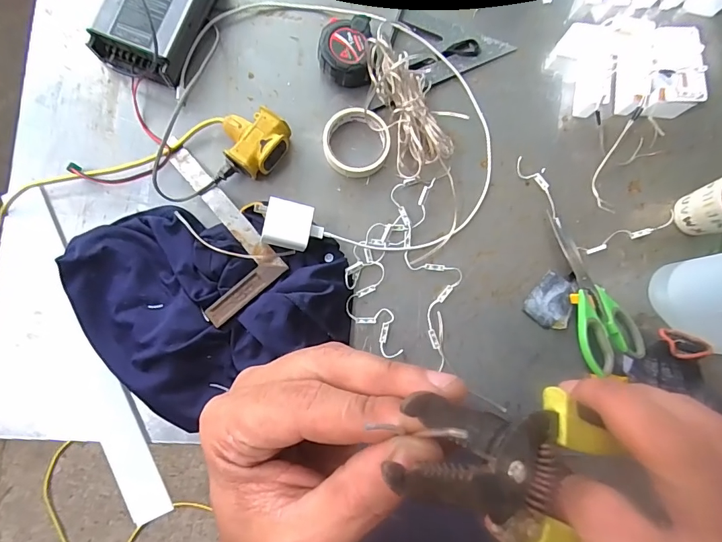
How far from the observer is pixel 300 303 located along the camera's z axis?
50.2 cm

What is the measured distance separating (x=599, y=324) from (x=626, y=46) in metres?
0.411

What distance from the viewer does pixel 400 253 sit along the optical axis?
22.32 inches

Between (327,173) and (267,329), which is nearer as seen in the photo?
(267,329)

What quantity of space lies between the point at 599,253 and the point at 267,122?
1.592ft

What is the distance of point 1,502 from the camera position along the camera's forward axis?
1234 millimetres

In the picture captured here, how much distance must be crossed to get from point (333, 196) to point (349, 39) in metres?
0.212

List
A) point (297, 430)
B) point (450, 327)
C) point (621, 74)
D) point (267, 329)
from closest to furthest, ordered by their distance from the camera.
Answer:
1. point (297, 430)
2. point (267, 329)
3. point (450, 327)
4. point (621, 74)

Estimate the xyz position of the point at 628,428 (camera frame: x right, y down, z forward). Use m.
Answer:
(0.100, 0.059, 0.156)

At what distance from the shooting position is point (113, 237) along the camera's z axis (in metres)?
0.525

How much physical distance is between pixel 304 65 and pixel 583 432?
589mm

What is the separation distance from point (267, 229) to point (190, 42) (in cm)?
29.2

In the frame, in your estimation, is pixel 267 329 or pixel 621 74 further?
pixel 621 74

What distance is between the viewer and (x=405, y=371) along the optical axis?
0.478 ft

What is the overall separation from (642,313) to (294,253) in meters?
0.486

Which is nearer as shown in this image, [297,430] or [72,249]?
[297,430]

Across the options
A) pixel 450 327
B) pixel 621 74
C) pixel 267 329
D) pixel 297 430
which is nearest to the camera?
pixel 297 430

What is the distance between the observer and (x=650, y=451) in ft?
0.492

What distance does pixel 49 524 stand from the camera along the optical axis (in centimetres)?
123.7

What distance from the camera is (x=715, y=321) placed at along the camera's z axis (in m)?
0.494

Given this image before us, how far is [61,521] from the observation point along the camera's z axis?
4.046ft

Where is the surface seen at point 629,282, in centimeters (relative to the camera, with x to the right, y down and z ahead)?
(37.9, 1.6, 58.8)

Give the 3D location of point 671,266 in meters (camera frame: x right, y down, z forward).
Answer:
(0.410, -0.006, 0.551)
